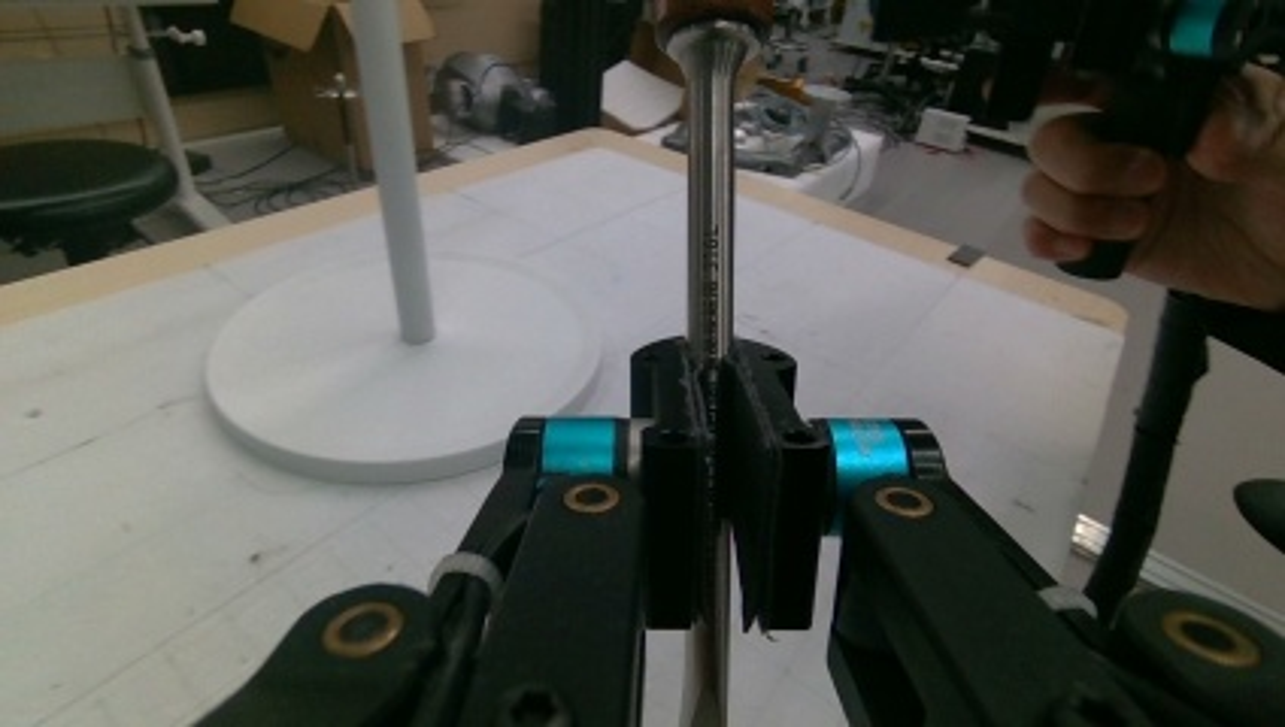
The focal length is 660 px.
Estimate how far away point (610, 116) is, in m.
2.507
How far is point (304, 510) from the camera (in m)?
0.279
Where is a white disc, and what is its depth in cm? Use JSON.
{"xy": [359, 407], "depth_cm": 31.7}
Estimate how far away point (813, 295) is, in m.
0.476
